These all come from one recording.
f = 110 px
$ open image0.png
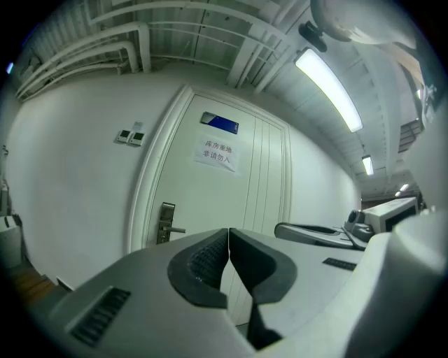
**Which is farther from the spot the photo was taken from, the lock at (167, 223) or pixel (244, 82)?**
The farther one is pixel (244, 82).

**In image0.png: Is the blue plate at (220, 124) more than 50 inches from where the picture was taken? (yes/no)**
no

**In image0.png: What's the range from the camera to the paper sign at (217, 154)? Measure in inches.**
It's roughly 27.1 inches from the lens.

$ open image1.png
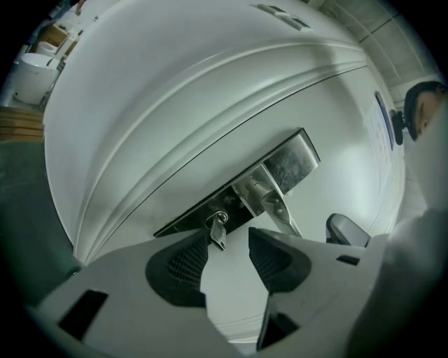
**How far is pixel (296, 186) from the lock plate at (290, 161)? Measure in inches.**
Just about 1.9 inches.

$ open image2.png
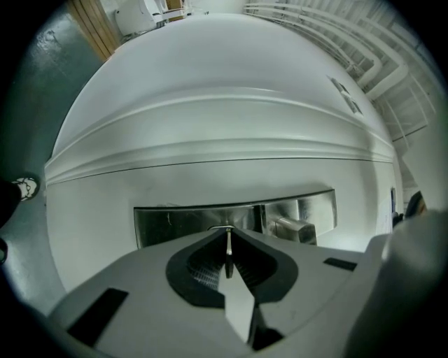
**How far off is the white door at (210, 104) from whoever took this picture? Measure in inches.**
Estimated at 5.2 inches.

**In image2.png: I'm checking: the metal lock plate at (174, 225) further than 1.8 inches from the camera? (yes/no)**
yes

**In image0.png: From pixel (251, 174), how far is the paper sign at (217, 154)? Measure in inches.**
approx 10.8 inches

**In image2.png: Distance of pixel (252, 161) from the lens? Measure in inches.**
It's about 5.5 inches away.

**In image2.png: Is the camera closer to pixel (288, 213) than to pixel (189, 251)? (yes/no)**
no

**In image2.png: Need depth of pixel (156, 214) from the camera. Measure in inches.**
Depth: 4.5 inches.

